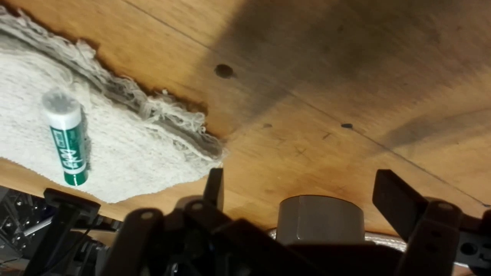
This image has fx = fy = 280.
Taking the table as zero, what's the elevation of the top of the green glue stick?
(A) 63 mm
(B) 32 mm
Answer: (B) 32 mm
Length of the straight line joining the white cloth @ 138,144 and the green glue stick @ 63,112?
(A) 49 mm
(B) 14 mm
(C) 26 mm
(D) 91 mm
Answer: (A) 49 mm
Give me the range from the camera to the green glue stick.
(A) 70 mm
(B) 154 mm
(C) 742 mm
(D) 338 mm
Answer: (B) 154 mm
